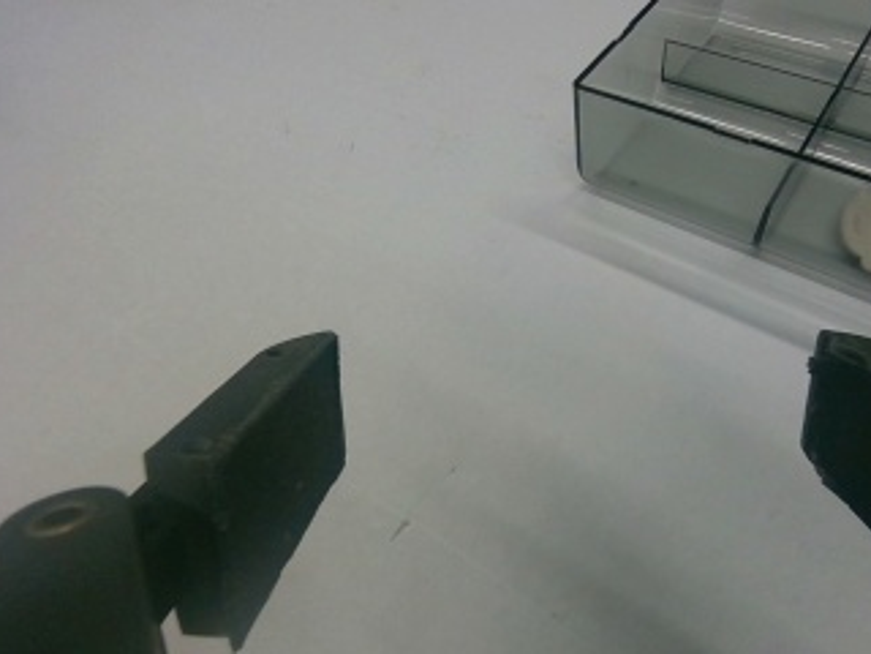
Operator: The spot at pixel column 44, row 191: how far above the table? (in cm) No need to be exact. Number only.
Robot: 0
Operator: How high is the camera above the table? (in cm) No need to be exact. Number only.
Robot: 15
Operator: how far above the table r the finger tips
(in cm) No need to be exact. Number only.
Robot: 5
